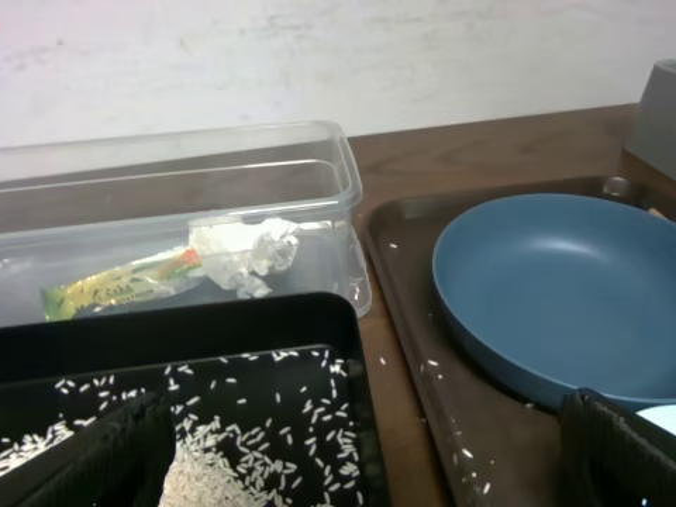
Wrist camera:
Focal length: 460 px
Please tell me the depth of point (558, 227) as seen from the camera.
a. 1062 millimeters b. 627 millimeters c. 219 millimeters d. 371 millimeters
d.
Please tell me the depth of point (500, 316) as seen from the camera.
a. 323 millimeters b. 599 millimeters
a.
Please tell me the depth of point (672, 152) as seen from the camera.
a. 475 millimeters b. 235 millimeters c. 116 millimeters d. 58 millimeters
a.
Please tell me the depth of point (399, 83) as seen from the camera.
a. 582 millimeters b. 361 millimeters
a.
